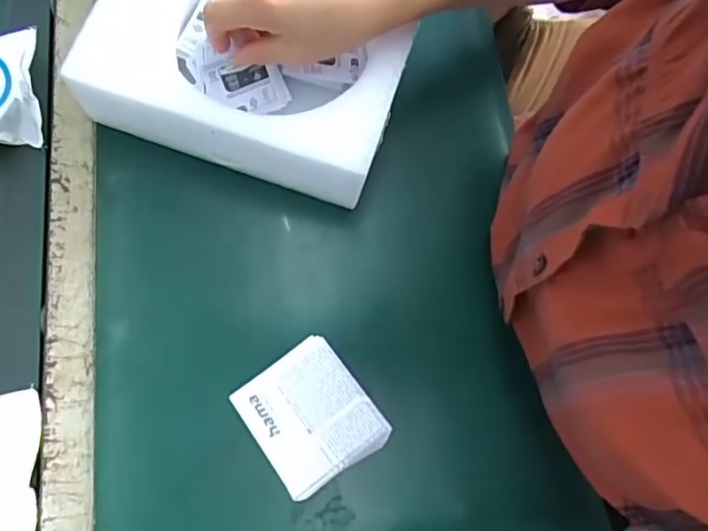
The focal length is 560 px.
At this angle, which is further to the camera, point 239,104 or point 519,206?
point 239,104

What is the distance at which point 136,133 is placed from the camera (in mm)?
434

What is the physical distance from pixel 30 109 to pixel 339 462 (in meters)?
0.362

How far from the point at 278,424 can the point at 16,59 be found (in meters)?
0.358

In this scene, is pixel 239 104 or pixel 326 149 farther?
pixel 239 104

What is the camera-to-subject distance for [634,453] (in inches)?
10.79

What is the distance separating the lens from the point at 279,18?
360 mm

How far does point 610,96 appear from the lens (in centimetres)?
30.3

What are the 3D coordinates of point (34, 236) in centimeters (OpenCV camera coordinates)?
(-29.4, -2.6, 47.9)

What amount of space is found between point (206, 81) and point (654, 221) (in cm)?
31.6

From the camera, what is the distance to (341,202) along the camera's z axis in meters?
0.438

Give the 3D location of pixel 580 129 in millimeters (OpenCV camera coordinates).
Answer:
(118, -74, 316)

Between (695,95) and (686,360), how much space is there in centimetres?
11.2

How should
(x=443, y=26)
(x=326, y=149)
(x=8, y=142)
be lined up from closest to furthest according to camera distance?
(x=326, y=149), (x=8, y=142), (x=443, y=26)

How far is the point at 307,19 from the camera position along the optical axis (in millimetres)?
366

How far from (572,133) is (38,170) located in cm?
41.2

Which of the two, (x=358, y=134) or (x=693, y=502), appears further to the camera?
(x=358, y=134)

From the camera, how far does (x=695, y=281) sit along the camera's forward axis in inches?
9.59

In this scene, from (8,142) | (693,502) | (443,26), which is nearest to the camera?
(693,502)

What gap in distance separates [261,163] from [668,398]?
283 millimetres

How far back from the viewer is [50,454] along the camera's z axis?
39.3 cm

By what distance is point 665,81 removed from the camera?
0.908ft

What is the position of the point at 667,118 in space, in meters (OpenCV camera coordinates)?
(0.137, -0.067, 0.269)
